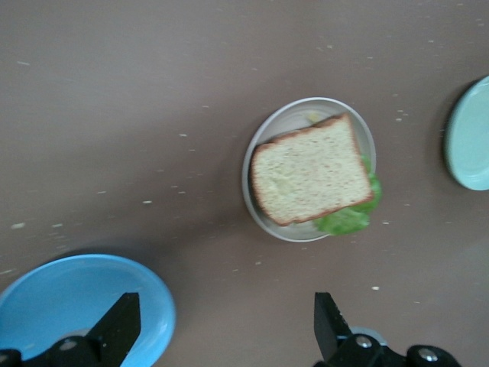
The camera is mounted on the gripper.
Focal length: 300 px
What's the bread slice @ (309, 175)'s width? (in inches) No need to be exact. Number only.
6

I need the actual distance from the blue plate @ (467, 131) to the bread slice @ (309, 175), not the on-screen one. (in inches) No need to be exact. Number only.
13

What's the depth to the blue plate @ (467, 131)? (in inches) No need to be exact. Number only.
19

